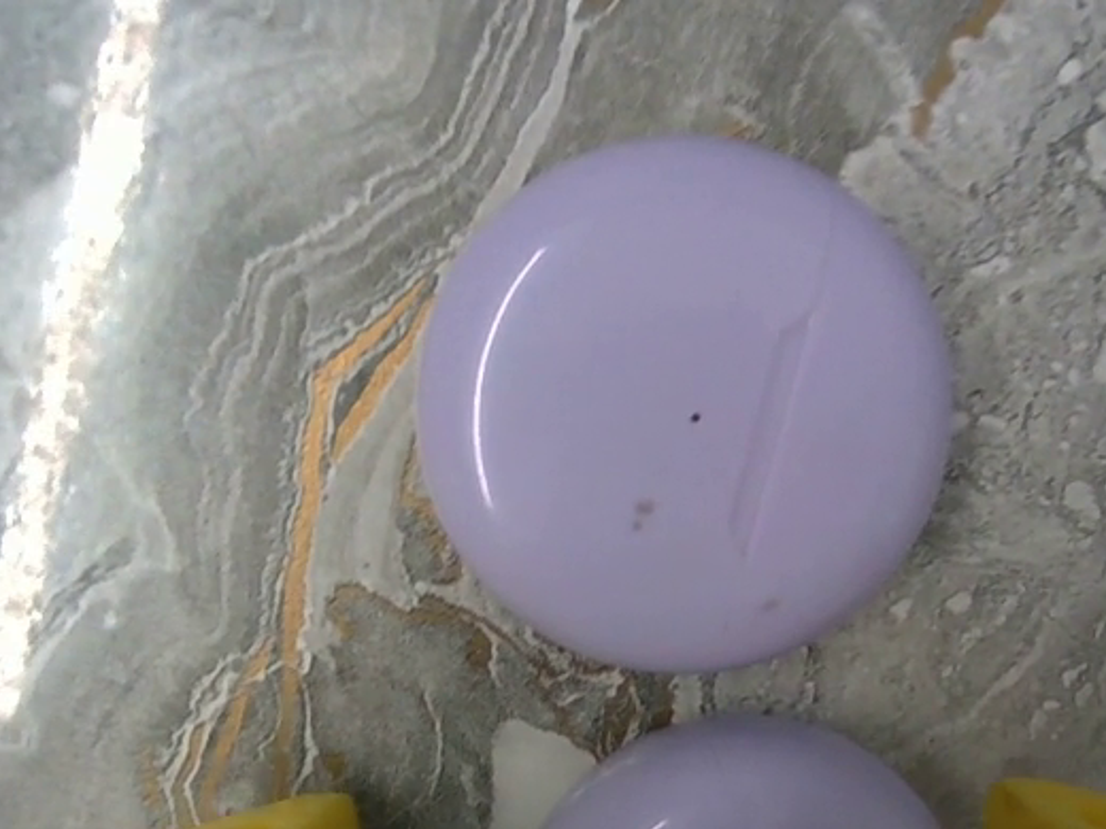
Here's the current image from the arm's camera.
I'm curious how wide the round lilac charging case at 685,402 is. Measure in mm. 47mm
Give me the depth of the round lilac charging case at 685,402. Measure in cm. 7.0cm
